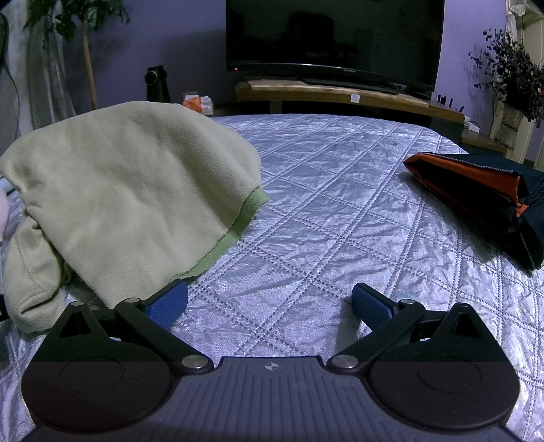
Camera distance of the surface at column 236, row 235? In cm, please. 18.7
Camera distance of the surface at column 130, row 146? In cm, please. 18.0
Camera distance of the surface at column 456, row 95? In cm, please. 124.4
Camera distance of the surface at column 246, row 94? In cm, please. 82.0
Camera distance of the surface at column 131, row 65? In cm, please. 97.3
